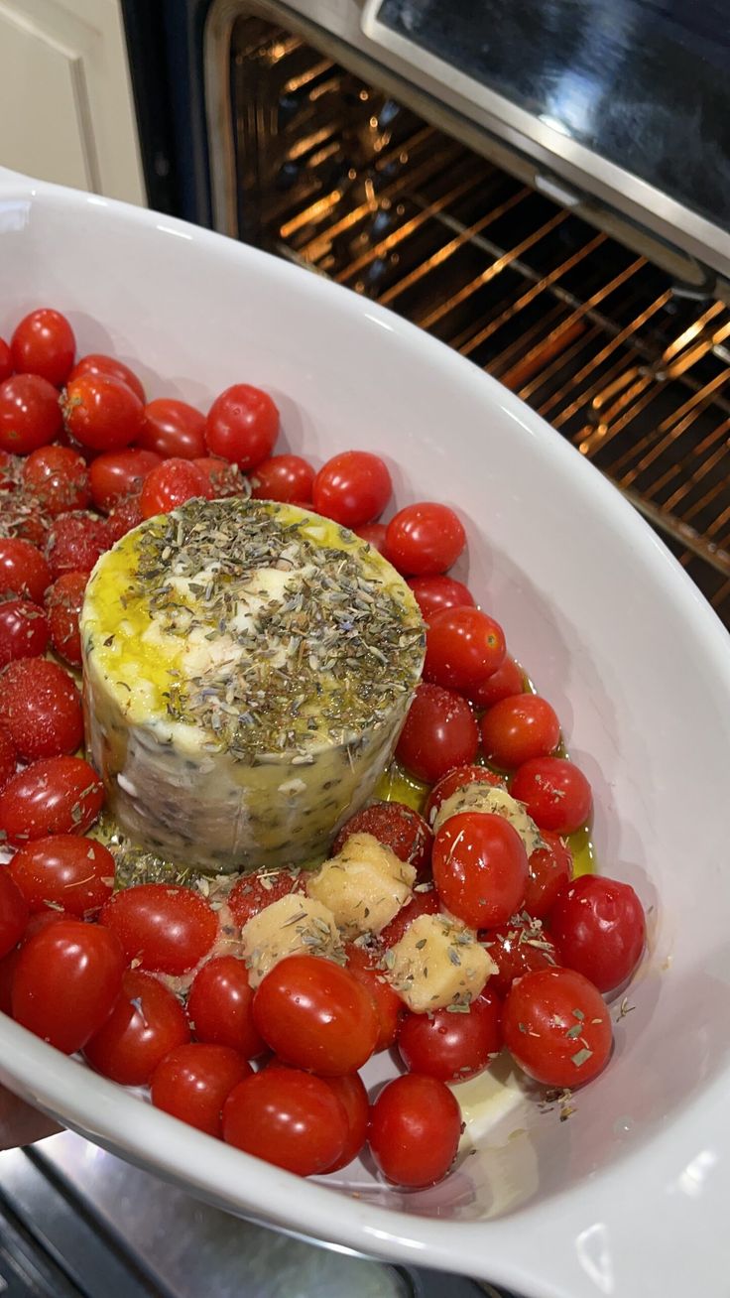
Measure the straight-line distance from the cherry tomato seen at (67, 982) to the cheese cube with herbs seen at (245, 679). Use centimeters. 7.9 centimeters
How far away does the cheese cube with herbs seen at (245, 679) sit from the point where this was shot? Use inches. 14.9 inches
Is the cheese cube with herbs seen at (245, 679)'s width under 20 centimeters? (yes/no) yes
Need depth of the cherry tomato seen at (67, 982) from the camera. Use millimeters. 342 millimeters
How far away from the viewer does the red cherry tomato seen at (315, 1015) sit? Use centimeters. 34.5 centimeters
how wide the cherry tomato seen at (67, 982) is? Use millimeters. 25 millimeters
